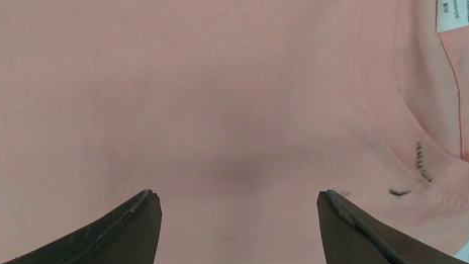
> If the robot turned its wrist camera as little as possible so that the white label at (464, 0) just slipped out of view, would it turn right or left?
Left.
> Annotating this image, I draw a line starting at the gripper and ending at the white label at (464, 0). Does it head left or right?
Right.
